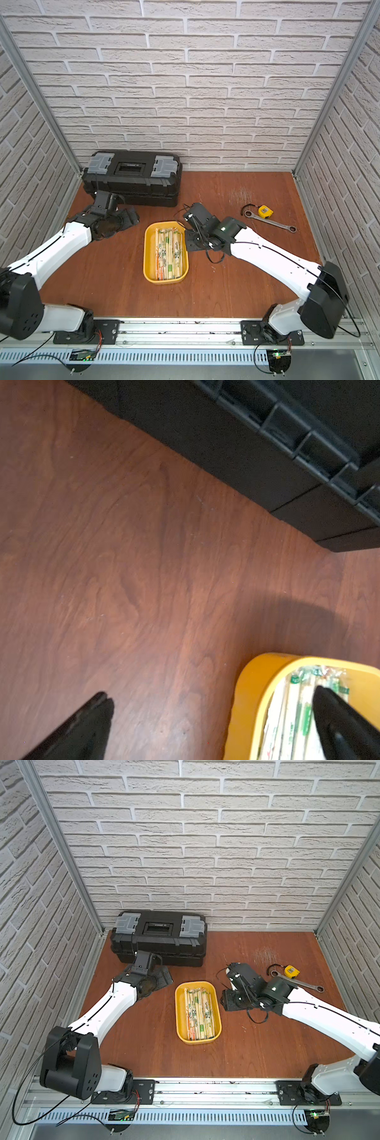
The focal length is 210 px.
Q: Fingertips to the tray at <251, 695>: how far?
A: 10.9 centimetres
